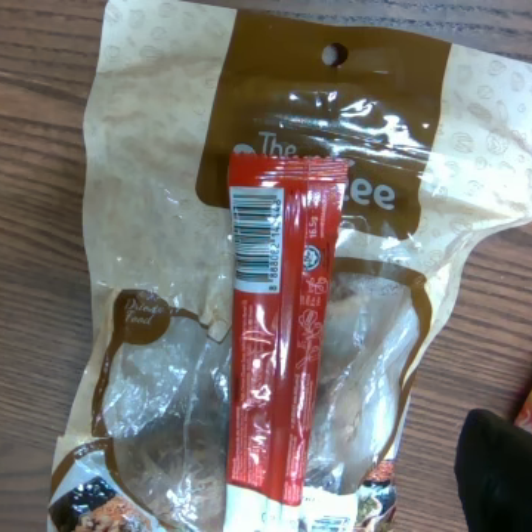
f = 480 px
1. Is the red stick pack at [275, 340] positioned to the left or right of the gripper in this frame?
Right.
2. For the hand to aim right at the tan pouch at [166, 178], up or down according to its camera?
Up.
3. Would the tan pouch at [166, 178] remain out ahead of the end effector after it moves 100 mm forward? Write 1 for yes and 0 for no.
0
